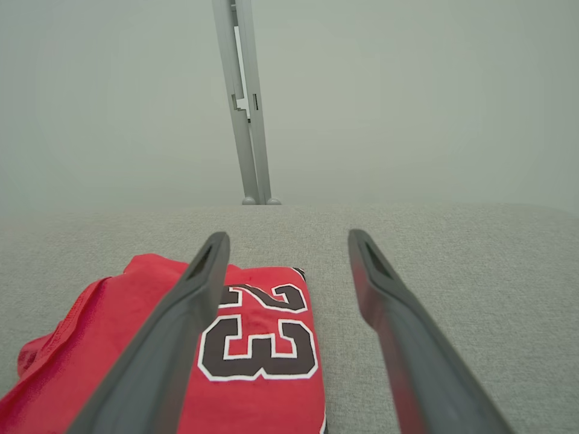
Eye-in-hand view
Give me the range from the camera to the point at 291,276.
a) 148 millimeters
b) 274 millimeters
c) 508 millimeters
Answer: b
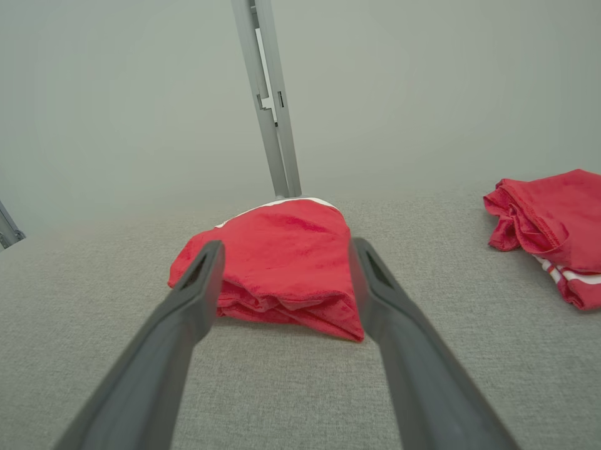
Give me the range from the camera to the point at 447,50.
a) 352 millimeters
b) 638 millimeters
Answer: b
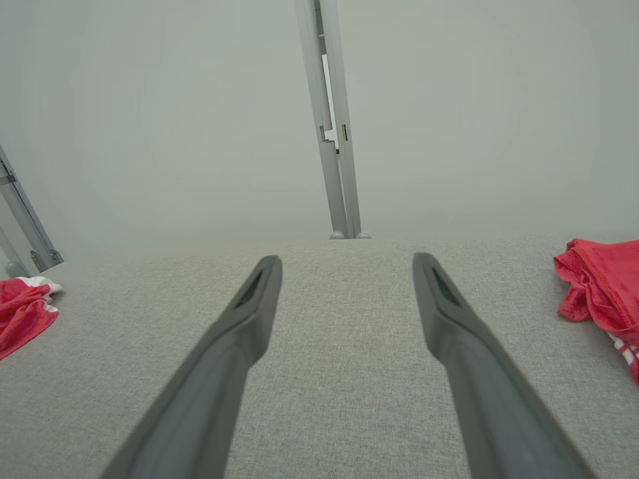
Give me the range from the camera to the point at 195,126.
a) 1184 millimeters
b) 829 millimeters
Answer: b
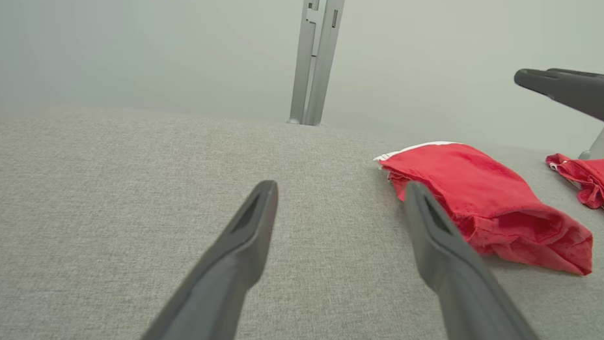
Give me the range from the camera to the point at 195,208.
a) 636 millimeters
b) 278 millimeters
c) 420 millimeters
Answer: b
